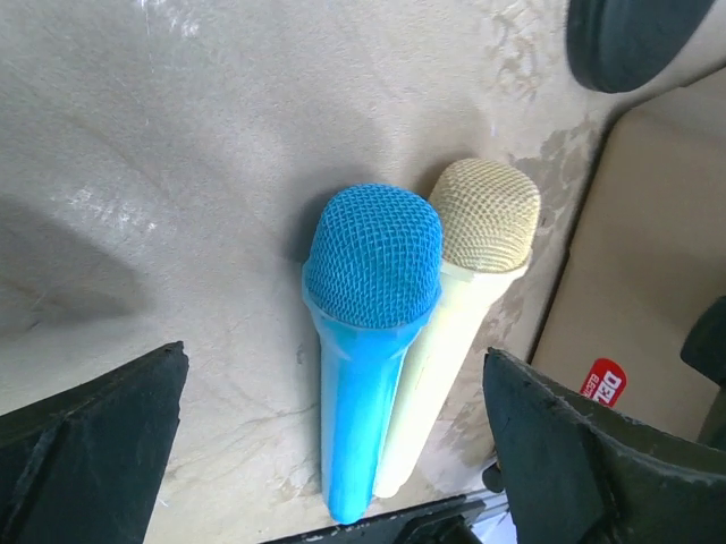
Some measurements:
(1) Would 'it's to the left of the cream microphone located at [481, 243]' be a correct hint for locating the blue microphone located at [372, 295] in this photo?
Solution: yes
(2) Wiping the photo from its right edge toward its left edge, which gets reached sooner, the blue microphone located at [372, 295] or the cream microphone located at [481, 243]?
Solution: the cream microphone
